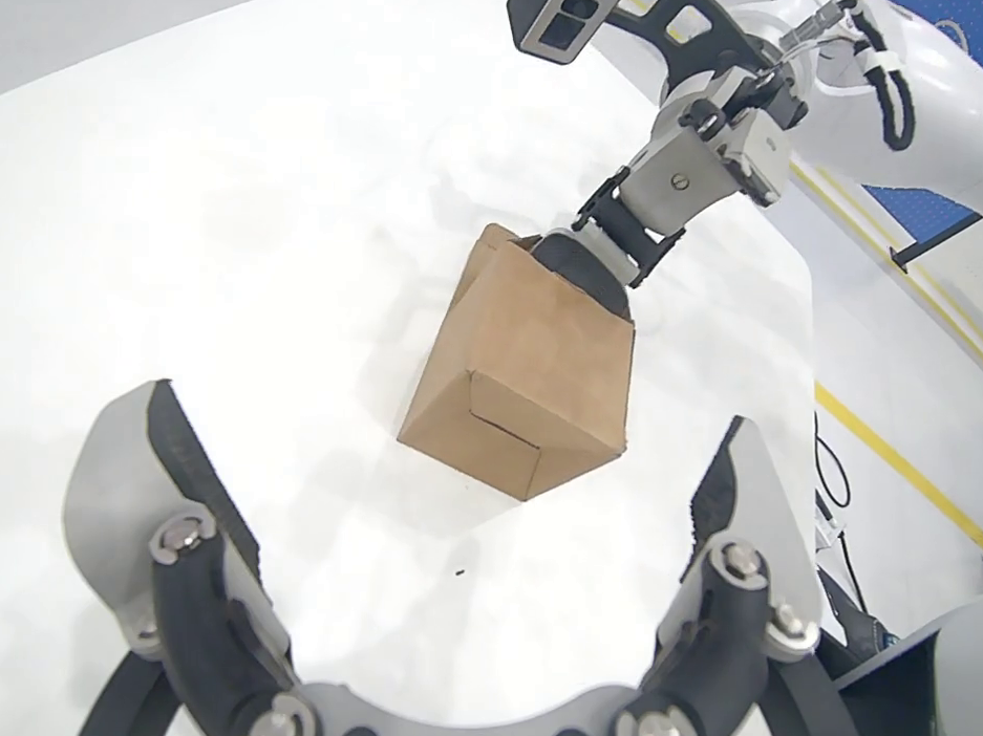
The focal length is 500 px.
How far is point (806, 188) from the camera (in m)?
2.61
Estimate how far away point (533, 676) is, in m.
0.24
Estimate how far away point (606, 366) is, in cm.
23.9
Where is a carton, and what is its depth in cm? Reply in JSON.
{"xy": [522, 363], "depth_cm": 21.4}
